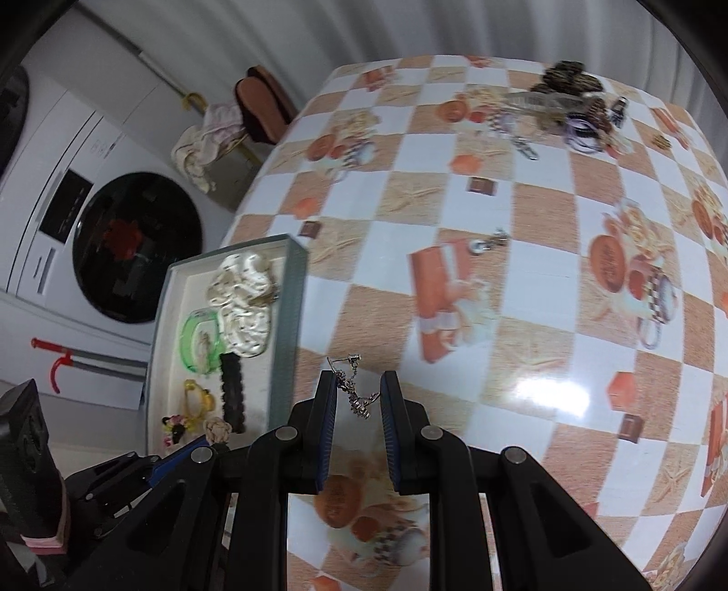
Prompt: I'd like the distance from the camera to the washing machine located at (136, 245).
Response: 0.664 m

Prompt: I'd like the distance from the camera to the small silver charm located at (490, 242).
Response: 0.207 m

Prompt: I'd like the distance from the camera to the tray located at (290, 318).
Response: 0.239 m

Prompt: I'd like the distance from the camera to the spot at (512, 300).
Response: 0.189 m

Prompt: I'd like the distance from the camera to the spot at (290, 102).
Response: 0.694 m

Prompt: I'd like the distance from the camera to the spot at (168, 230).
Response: 0.759 m

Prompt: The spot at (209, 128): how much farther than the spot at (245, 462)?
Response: 0.567 m

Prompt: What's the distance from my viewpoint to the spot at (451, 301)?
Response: 0.208 m

